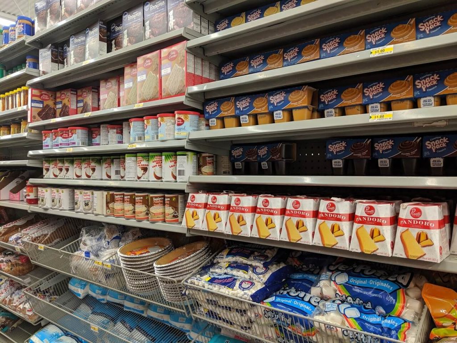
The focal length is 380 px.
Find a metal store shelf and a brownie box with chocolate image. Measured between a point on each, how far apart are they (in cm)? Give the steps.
Metal store shelf: at (110, 60), depth: about 155.8 cm
Brownie box with chocolate image: at (132, 26), depth: about 147.8 cm
Gap across the image: about 15.4 cm
Depth gap = 155.8 - 147.8 = 8.0 cm
Total distance = sqrt(gap across the image^2 + depth gap^2) = sqrt(15.4^2 + 8.0^2) = 17.4 cm
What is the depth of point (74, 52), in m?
1.72
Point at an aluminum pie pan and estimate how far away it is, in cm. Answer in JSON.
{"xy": [144, 247], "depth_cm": 144.5}
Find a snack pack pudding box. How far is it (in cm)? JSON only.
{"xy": [388, 94], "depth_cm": 98.6}
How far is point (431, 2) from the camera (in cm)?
102.5
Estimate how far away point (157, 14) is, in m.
1.39
